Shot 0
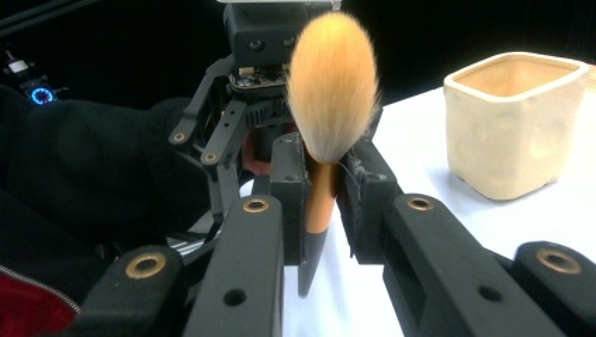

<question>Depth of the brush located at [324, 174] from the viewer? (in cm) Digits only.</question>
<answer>10.0</answer>
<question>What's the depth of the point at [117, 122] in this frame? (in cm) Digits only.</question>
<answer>31.1</answer>
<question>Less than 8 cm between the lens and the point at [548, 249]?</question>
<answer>yes</answer>
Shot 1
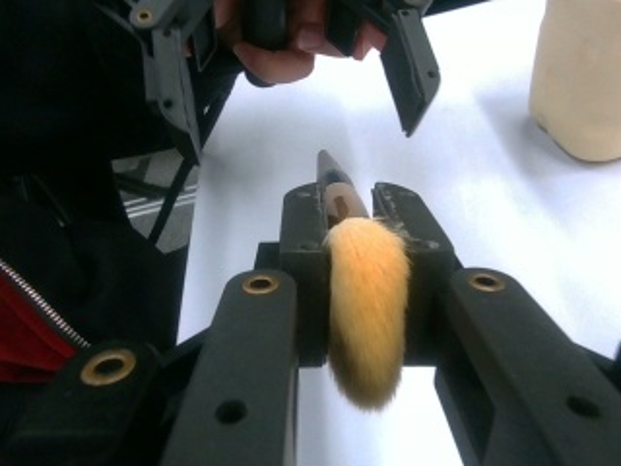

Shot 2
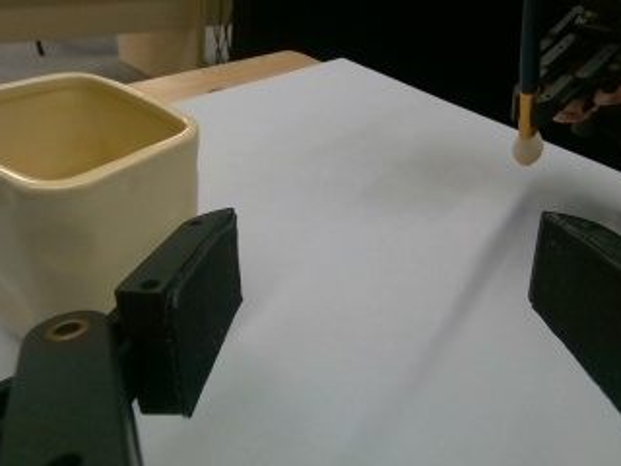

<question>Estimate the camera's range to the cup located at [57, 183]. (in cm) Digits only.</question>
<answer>14.9</answer>
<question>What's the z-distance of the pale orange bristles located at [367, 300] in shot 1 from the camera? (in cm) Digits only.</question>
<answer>7.2</answer>
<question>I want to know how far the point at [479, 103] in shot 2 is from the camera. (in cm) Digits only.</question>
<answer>101.7</answer>
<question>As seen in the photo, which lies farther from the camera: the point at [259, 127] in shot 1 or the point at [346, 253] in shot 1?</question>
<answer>point at [259, 127] in shot 1</answer>
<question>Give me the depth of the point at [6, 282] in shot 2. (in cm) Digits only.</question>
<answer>18.2</answer>
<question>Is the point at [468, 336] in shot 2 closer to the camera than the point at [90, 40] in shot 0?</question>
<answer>yes</answer>
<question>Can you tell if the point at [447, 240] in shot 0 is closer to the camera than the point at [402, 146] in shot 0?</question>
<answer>yes</answer>
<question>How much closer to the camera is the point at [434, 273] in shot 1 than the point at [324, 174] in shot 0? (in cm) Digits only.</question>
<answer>2.4</answer>
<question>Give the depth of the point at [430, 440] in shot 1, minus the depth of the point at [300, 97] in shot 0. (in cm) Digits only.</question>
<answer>11.3</answer>
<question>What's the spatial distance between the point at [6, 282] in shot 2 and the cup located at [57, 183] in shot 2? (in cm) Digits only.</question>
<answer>6.3</answer>
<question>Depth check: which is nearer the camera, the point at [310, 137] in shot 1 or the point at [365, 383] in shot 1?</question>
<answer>point at [365, 383] in shot 1</answer>
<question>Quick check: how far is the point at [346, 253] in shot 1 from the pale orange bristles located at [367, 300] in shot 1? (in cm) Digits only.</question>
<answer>1.0</answer>
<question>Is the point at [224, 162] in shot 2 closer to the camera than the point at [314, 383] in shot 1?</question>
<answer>no</answer>
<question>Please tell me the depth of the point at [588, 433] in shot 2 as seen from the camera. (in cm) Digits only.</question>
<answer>23.1</answer>
